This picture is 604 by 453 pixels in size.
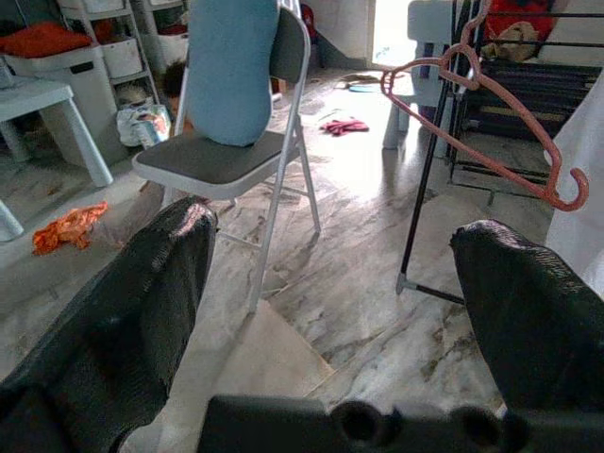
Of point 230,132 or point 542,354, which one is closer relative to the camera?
point 542,354

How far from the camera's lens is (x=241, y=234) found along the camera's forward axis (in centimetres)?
129.1

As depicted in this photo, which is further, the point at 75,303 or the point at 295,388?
the point at 295,388

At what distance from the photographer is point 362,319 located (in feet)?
3.27

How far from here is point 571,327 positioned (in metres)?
0.06

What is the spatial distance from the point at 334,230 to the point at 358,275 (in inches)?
8.47

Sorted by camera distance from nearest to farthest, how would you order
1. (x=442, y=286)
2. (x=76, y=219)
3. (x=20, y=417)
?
(x=20, y=417)
(x=442, y=286)
(x=76, y=219)

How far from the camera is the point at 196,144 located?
1.01 metres

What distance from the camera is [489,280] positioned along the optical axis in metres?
0.09

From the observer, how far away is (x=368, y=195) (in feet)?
4.72

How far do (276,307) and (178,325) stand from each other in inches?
38.84

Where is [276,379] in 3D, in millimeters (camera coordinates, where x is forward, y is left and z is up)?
(878, 61, -361)

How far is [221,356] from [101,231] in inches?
28.79

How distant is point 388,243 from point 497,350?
1166 mm

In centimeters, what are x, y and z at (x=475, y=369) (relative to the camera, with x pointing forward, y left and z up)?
(87.7, -39.6, -33.7)

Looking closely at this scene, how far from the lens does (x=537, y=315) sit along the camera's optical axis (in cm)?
6.9

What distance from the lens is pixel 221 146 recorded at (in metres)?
1.00

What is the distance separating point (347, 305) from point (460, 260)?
96.2cm

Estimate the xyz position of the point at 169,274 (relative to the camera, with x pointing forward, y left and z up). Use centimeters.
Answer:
(7.0, 2.4, -0.9)

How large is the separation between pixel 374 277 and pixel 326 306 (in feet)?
0.57

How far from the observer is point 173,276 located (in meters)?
0.07

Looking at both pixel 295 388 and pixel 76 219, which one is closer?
pixel 295 388

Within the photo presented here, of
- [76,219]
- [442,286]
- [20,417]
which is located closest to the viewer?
[20,417]
